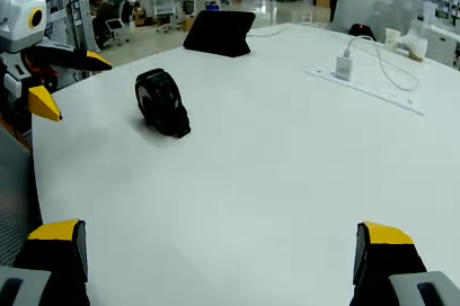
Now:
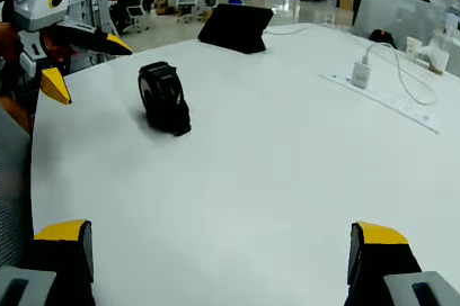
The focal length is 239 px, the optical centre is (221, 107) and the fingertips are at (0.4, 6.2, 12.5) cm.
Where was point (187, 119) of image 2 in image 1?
[186, 122]
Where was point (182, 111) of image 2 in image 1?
[180, 115]
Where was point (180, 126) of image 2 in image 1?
[180, 129]
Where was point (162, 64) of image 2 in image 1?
[159, 71]
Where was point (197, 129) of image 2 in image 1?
[196, 132]
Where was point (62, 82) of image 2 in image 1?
[51, 99]
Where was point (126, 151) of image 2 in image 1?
[126, 158]
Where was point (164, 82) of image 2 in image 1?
[162, 88]
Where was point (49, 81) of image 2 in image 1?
[37, 99]
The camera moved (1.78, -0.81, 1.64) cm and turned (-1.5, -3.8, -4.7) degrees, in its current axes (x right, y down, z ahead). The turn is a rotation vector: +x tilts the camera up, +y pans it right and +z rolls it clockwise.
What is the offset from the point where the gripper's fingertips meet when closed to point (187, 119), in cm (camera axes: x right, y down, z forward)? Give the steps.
Match in image 1: (186, 122)
Lens distortion: small
Corrected for the turn = (186, 122) rotated by (1.5, 3.8, 4.7) degrees = (201, 113)
Parallax in x = 201 - 187 = 14 px
Pixels from centre = 201 - 221 = -20 px
Depth = (focal length × move right - pixels from centre × move ahead) / parallax = (239 × 1.78 - (-20) × 1.64) / 14 = (425.42 - (-32.8)) / 14 = 458.22 / 14 = 32.7 cm
Right of the camera = (x - centre x) × depth / focal length = (187 - 221) × 32.7 / 239 = -4.7 cm
Down from the camera = (y - centre y) × depth / focal length = (119 - 107) × 32.7 / 239 = 1.6 cm
From the fingertips = (right, down, depth) - fingertips = (-4.7, 1.6, 32.7) - (0.4, 6.2, 12.5) = (-5.1, -4.6, 20.2) cm
Would the fingertips close on that exact spot? no
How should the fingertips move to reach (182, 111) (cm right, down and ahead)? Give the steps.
Match in image 1: (180, 115)
Lens distortion: small
Corrected for the turn = (180, 115) rotated by (1.5, 3.8, 4.7) degrees = (196, 106)
Parallax in x = 196 - 182 = 14 px
Pixels from centre = 196 - 221 = -25 px
Depth = (focal length × move right - pixels from centre × move ahead) / parallax = (239 × 1.78 - (-25) × 1.64) / 14 = (425.42 - (-41)) / 14 = 466.42 / 14 = 33.3 cm
Right of the camera ≈ -5.6 cm
Down from the camera ≈ 0.6 cm
From the fingertips = (right, down, depth) - fingertips = (-5.6, 0.6, 33.3) - (0.4, 6.2, 12.5) = (-6.0, -5.6, 20.8) cm
Would the fingertips close on that exact spot? no
